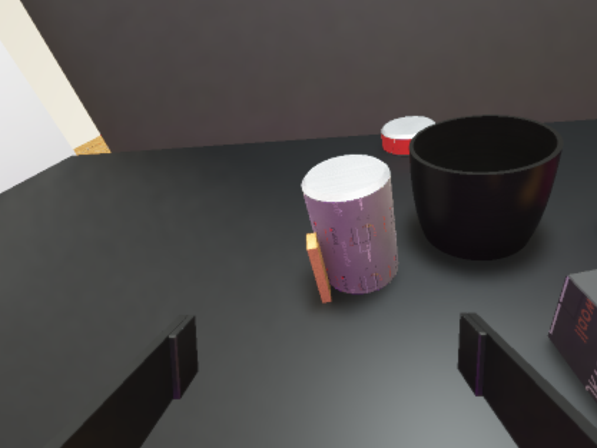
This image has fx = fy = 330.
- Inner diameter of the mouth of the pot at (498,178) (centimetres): 11.8
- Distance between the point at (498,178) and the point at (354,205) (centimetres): 11.2
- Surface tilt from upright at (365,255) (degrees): 0
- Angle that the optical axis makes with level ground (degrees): 34
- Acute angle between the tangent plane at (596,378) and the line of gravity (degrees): 0
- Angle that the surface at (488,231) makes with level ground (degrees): 84
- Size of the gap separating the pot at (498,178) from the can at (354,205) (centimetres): 3.1
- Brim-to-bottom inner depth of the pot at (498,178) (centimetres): 9.7
